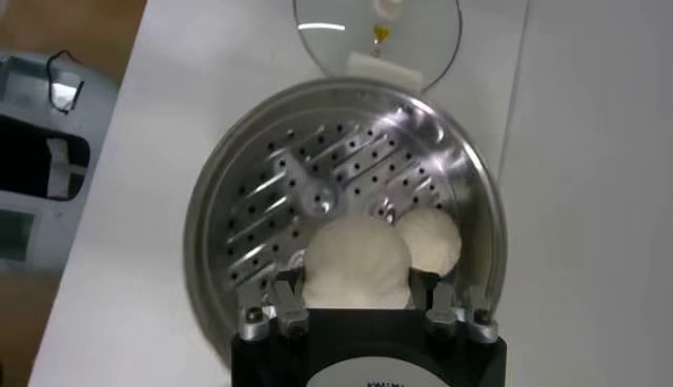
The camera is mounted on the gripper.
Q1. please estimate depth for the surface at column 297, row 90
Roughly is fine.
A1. 30 cm

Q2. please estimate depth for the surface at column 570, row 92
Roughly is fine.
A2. 63 cm

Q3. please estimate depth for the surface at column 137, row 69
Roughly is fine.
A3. 48 cm

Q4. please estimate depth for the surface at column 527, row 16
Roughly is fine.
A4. 62 cm

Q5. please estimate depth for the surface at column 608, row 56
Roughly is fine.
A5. 66 cm

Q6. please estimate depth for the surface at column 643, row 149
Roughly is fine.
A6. 66 cm

